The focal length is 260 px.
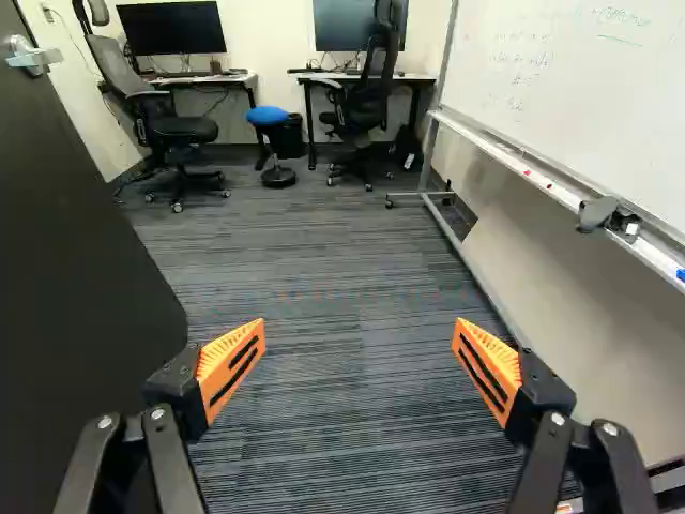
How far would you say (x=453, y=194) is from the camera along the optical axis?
6.729 ft

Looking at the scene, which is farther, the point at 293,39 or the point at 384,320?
the point at 293,39

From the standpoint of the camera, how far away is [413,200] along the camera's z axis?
2170mm

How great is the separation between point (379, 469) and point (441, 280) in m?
0.963

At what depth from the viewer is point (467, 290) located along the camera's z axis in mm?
1387

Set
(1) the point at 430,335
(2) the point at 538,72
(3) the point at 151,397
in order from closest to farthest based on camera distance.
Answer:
(3) the point at 151,397 → (2) the point at 538,72 → (1) the point at 430,335

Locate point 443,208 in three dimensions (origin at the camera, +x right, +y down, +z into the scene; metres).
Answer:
(0.746, -0.488, 2.065)

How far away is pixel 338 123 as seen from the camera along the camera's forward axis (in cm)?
210.9

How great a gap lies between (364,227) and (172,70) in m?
2.557

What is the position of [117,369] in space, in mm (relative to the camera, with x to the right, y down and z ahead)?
(-561, 244, 595)

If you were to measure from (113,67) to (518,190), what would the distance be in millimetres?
2528

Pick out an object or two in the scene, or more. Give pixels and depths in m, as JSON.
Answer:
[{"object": "wheeled stand", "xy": [578, 117], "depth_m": 0.717}, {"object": "dark door", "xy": [75, 277], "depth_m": 0.550}, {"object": "blue stool", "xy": [271, 115], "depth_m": 1.957}]

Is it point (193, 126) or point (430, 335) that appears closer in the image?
point (430, 335)

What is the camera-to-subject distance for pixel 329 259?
156.8cm

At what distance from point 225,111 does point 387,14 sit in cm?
195.9

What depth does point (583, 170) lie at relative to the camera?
2.345ft

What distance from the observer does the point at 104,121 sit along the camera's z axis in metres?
2.131

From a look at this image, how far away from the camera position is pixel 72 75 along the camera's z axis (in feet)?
5.993
